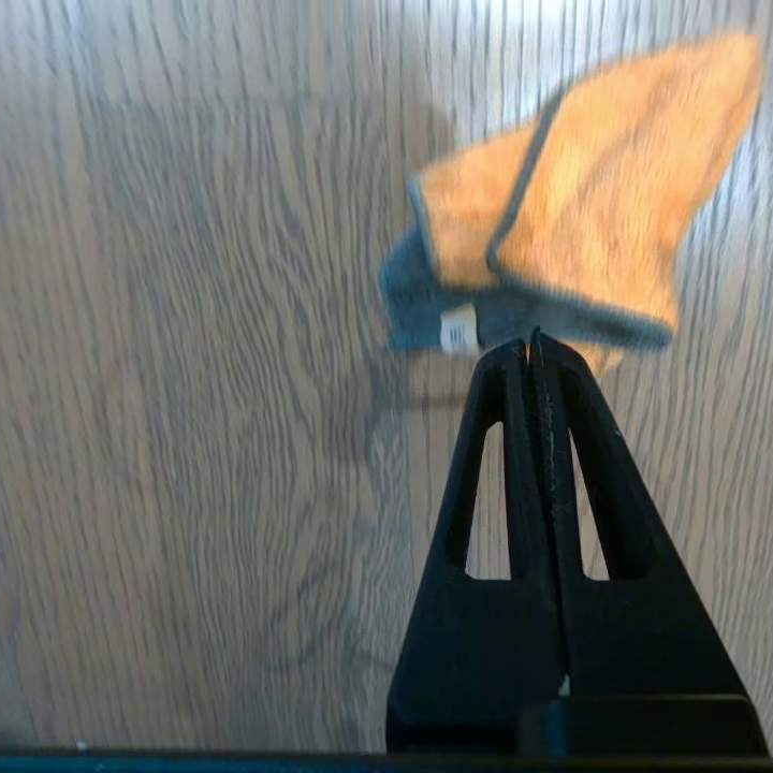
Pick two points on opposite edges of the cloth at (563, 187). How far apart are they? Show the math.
Actual size ≈ 10.3 cm
Edge pixels: (459, 151), (687, 231)
Size in the image = √((687 − 459)² + (231 − 151)²) = 242 px
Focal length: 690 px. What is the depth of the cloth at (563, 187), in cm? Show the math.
Distance = focal length × actual size / size in the image = 690 × 10.3 / 242 = 29.4 cm
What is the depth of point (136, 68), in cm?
30.2
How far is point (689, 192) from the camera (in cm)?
27.0
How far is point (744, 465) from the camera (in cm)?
36.5
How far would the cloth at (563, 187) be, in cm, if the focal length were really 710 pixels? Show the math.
Distance = focal length × actual size / size in the image = 710 × 10.3 / 242 = 30.2 cm
